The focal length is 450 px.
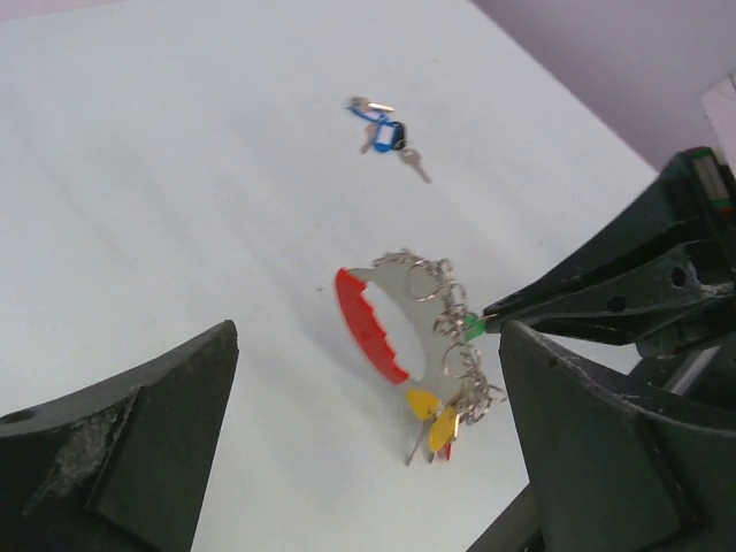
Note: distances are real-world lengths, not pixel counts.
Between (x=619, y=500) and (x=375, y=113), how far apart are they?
1.764 feet

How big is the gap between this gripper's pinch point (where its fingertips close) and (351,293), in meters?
0.143

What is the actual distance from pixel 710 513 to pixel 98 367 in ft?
1.282

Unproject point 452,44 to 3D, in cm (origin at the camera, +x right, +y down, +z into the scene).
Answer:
(12.0, -35.2, 66.7)

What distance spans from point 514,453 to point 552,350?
1.062 ft

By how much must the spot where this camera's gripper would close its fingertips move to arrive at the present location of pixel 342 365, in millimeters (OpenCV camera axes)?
(-25, 58, 250)

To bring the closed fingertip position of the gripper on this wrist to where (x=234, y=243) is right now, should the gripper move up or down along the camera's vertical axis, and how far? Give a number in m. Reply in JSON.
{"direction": "up", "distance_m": 0.052}

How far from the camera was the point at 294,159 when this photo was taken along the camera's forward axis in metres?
0.493

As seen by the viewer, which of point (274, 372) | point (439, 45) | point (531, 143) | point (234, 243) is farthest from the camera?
point (439, 45)

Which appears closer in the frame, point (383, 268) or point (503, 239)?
point (383, 268)

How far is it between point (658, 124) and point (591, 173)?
17.4 cm

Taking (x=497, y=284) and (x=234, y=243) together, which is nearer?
(x=234, y=243)

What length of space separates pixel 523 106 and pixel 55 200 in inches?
22.99

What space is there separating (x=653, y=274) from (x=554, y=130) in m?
0.509

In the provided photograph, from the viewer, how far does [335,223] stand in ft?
1.532

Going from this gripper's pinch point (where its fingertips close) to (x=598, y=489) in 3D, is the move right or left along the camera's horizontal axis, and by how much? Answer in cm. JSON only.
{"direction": "right", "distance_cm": 4.6}

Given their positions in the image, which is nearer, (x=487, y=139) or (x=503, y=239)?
(x=503, y=239)

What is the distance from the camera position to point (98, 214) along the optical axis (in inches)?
16.11

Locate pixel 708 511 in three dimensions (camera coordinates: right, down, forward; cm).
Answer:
(4.6, 3.1, 6.0)

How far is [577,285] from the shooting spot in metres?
0.223

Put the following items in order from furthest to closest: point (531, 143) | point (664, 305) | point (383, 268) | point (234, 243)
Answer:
point (531, 143) → point (234, 243) → point (383, 268) → point (664, 305)

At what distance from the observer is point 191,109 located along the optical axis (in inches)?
19.33

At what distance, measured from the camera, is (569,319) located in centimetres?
24.7

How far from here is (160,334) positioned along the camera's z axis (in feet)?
1.224

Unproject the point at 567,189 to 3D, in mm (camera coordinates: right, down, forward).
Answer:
(253, -117, 579)

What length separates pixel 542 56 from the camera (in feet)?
2.482

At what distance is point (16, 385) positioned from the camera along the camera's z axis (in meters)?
0.330
